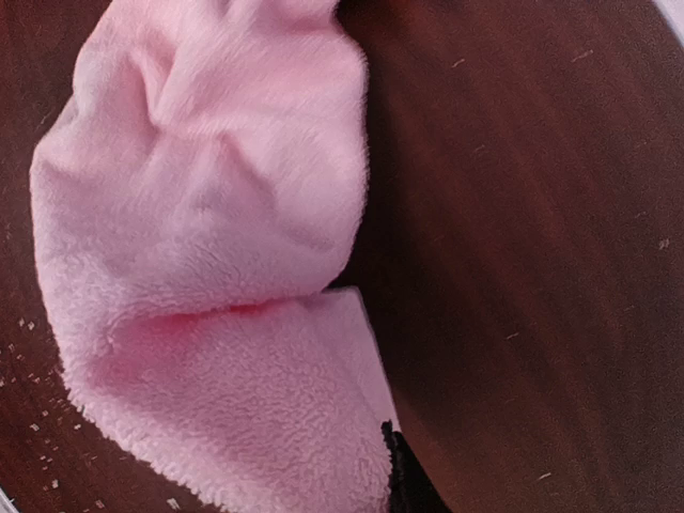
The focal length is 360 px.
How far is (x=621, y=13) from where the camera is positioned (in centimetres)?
16.7

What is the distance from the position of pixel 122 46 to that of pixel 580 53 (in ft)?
0.853

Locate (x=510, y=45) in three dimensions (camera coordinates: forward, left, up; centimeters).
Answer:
(16.4, -9.1, 11.6)

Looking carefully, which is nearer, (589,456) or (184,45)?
(184,45)

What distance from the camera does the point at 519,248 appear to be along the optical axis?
167 millimetres

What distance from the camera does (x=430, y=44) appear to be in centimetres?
16.2

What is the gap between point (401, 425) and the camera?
0.549 ft

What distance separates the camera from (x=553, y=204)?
0.168 m

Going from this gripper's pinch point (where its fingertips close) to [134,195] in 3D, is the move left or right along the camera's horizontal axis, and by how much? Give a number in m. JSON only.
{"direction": "left", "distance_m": 0.092}

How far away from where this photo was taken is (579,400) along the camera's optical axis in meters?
0.172

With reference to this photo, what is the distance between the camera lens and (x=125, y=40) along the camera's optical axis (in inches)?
5.50

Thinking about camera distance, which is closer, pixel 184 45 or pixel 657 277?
pixel 184 45

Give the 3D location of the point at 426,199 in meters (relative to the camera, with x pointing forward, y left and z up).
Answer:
(0.165, -0.037, 0.026)

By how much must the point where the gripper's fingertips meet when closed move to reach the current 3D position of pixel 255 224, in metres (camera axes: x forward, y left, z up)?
(0.041, 0.036, 0.066)

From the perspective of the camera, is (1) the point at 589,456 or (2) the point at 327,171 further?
(1) the point at 589,456

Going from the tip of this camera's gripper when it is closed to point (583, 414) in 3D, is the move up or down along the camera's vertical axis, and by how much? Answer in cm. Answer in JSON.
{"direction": "down", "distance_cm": 4.2}

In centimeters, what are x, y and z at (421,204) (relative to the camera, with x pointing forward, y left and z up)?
(16.5, -3.4, 2.3)

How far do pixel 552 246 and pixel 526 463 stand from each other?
12.8 centimetres

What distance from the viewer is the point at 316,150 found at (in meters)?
0.141

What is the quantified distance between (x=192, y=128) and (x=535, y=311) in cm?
18.6

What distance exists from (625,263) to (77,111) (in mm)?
310

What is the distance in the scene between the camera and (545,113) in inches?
6.54

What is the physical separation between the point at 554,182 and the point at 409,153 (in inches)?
3.16

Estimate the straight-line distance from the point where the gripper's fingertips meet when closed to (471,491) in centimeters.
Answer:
13.4

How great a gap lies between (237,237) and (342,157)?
0.053 meters
